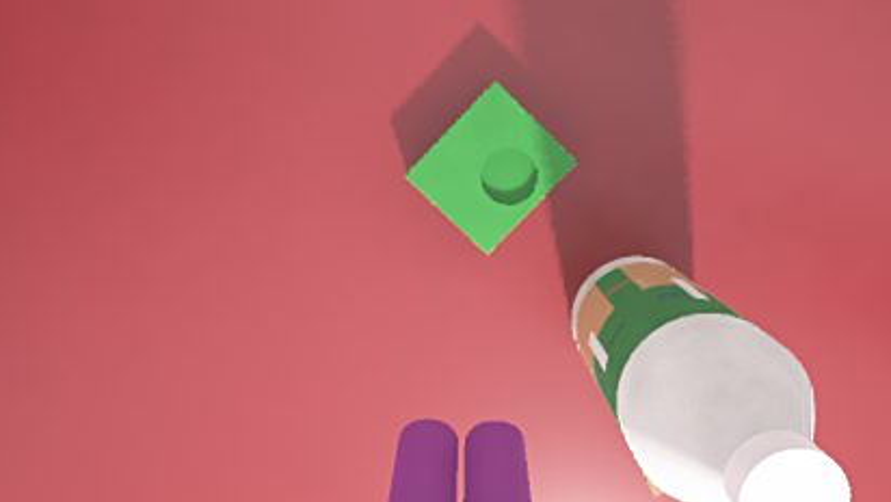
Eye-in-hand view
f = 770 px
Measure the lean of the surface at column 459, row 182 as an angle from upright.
about 90 deg
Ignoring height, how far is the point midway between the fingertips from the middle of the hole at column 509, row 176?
about 3.6 centimetres
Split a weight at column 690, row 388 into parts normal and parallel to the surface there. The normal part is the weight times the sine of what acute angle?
about 27 deg
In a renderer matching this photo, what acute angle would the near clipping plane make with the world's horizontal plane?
about 10 deg
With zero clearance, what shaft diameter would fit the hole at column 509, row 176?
about 2.7 centimetres
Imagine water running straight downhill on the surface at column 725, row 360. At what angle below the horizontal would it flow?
about 63 deg
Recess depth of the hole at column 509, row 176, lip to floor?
about 0.5 centimetres
